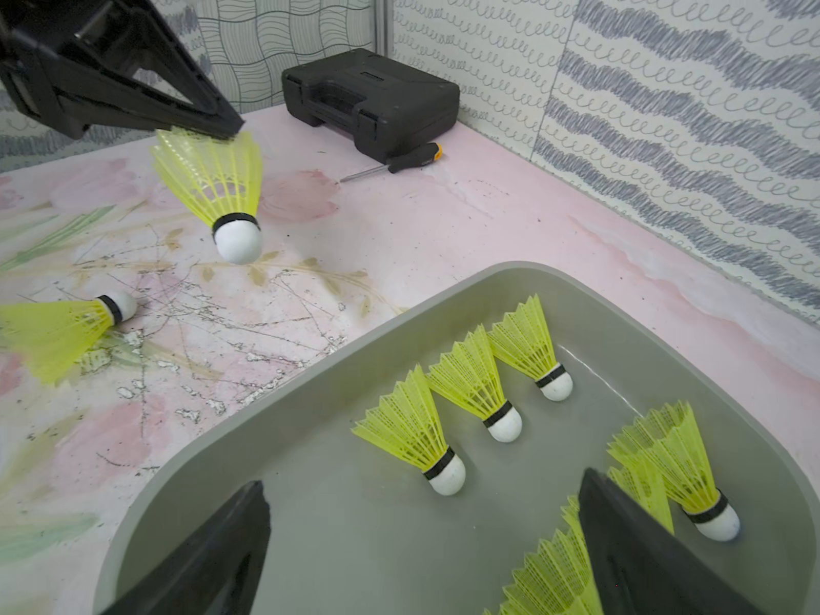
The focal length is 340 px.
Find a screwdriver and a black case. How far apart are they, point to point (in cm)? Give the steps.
Screwdriver: at (428, 152), depth: about 50.3 cm
Black case: at (393, 105), depth: about 48.8 cm
Offset across the image: about 7.4 cm
Depth offset = 50.3 - 48.8 = 1.5 cm
Total distance = sqrt(offset across the image^2 + depth offset^2) = sqrt(7.4^2 + 1.5^2) = 7.6 cm
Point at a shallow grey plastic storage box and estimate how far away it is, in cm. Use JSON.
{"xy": [376, 545], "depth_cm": 22.0}
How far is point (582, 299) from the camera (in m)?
0.294
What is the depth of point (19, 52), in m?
0.156
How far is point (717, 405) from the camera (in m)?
0.238
